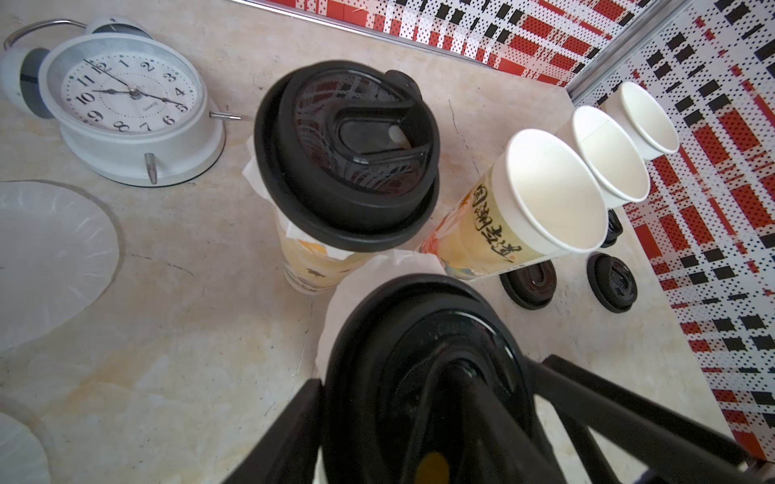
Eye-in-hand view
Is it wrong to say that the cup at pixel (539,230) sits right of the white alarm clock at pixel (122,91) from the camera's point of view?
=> no
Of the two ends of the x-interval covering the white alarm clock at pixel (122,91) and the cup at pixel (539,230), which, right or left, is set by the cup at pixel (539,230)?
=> right
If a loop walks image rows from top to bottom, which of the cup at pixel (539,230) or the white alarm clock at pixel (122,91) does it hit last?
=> the cup
